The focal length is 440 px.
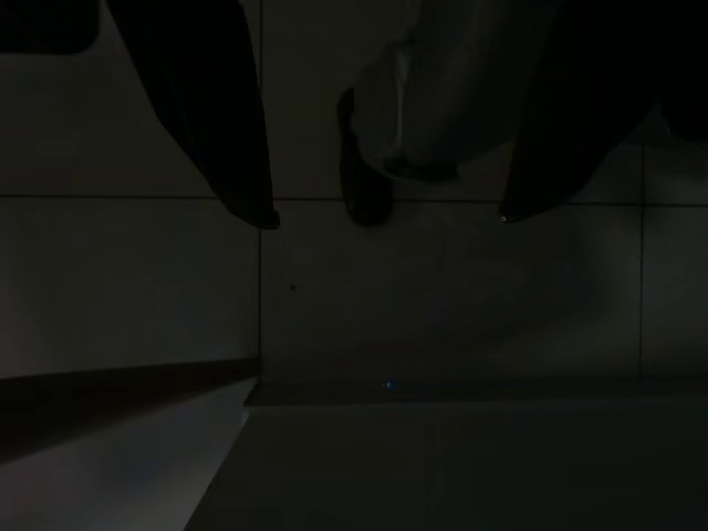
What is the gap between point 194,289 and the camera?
616 mm

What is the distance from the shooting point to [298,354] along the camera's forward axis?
2.068 feet

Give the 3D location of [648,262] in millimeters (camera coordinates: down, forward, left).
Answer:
(-12, 656, -446)

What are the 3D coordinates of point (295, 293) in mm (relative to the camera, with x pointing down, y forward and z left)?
(33, 626, 84)

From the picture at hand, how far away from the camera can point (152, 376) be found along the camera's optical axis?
1.229 feet

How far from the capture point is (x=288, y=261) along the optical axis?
2.044 feet

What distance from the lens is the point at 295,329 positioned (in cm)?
62.8

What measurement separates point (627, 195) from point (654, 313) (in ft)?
0.610

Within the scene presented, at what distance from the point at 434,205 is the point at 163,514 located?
1.947ft

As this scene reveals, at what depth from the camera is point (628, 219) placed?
65.0 centimetres

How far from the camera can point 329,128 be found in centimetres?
61.6

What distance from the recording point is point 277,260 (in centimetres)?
62.2

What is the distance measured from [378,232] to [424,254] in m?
0.073

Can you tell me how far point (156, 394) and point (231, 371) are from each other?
173mm

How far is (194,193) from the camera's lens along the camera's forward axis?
0.610m

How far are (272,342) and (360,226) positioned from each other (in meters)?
0.208

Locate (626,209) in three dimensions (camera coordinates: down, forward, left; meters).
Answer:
(-0.091, 0.649, -0.407)
